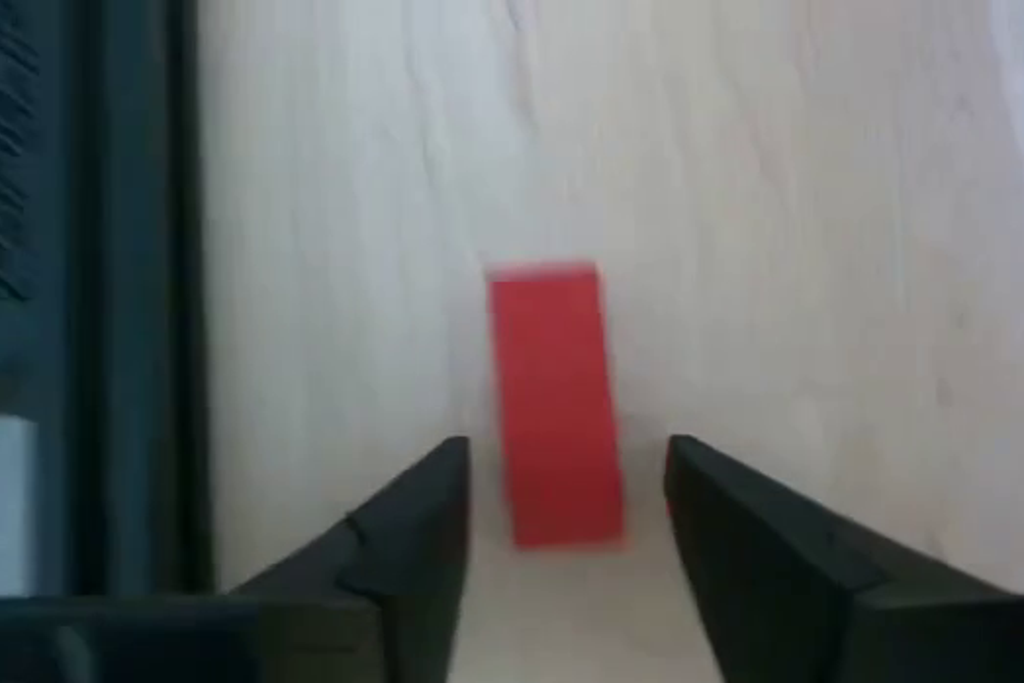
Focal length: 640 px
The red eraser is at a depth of 110 mm.
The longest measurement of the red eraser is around 49 mm.
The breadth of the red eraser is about 20 mm.
